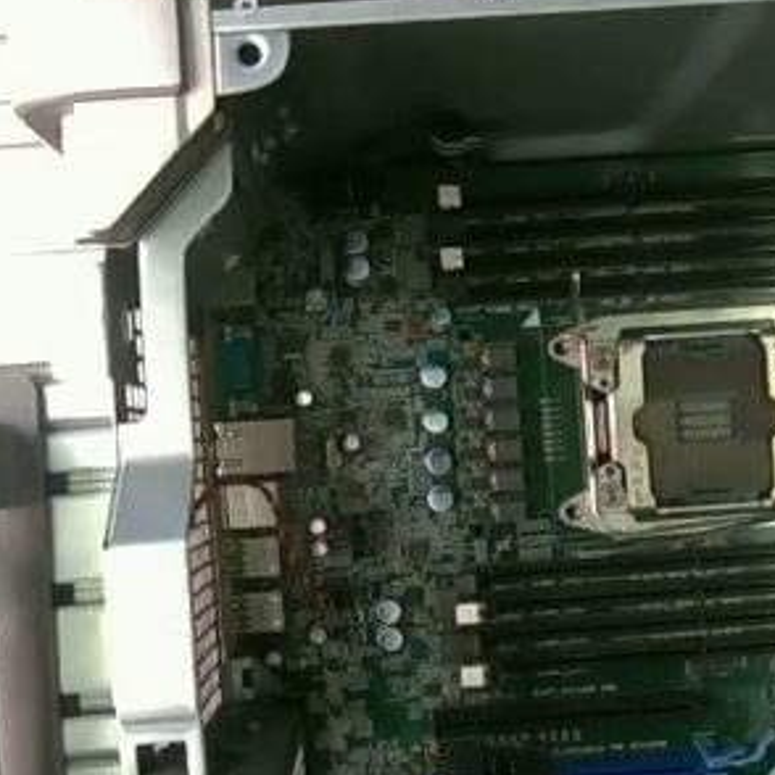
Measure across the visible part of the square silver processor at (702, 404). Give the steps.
True span: about 7.5 cm
Edges: (696, 309), (710, 527)
Span in pixels = sqrt((710 - 696)^2 + (527 - 309)^2) = 218 px
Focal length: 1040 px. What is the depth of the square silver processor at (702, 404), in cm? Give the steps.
Distance = focal length * true span / span in pixels = 1040 * 7.5 / 218 = 35.8 cm
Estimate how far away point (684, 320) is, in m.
0.358
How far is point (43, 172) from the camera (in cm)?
37.0
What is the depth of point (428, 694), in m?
0.357
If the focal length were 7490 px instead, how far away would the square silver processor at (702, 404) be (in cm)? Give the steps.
Distance = focal length * true span / span in pixels = 7490 * 7.5 / 218 = 257.7 cm
